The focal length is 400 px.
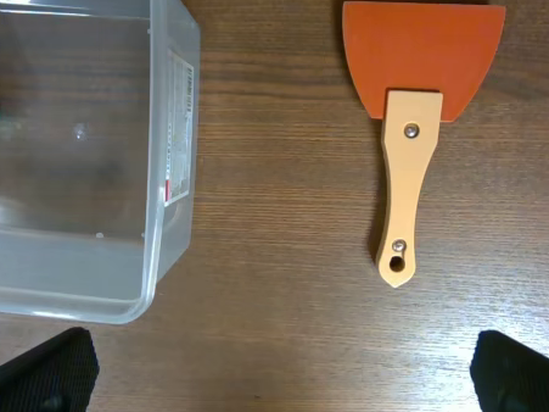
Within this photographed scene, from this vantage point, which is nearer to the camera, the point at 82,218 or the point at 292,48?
the point at 292,48

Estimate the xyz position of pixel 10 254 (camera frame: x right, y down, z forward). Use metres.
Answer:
(-0.209, 0.038, 0.313)

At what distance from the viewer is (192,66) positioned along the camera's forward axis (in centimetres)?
26.4

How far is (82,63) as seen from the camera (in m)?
0.283

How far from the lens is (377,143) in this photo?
0.270 metres

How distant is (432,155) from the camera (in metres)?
0.268

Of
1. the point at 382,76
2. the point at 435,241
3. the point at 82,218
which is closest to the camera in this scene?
the point at 382,76

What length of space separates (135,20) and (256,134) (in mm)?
116

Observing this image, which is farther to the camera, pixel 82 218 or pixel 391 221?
pixel 82 218

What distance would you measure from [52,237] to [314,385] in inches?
9.16

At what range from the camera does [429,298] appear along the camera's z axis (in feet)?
0.932

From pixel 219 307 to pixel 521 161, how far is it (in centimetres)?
23.8

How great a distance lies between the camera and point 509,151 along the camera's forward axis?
10.33 inches

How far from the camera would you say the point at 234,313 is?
301 millimetres

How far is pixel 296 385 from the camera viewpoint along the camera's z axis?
30.6 cm

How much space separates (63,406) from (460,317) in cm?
27.2

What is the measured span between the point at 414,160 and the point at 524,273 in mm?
117

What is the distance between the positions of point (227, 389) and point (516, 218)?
25.0 centimetres

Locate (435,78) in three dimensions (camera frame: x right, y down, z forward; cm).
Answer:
(10.2, -8.0, 24.6)

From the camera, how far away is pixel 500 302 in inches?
10.99

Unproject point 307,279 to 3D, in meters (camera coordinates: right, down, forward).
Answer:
(0.024, 0.054, 0.291)

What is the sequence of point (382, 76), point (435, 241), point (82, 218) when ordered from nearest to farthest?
point (382, 76) < point (435, 241) < point (82, 218)

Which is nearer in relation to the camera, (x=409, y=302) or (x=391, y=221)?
(x=391, y=221)
